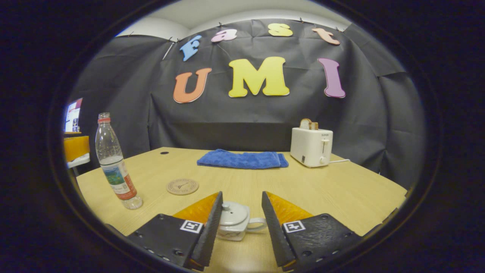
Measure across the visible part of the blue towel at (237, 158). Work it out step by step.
True size ≈ 38.1 cm
Edge pixels: (201, 157), (287, 161)
Size in the image = √((287 - 201)² + (161 - 157)²) = 86 px
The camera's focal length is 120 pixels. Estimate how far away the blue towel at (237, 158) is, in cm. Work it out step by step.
Distance = focal length · true size / size in the image = 120 · 38.1 / 86 = 53.2 cm
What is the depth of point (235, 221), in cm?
11.8
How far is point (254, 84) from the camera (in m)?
0.630
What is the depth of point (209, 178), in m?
0.387
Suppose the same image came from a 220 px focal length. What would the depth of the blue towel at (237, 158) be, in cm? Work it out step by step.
Distance = focal length · true size / size in the image = 220 · 38.1 / 86 = 97.5 cm
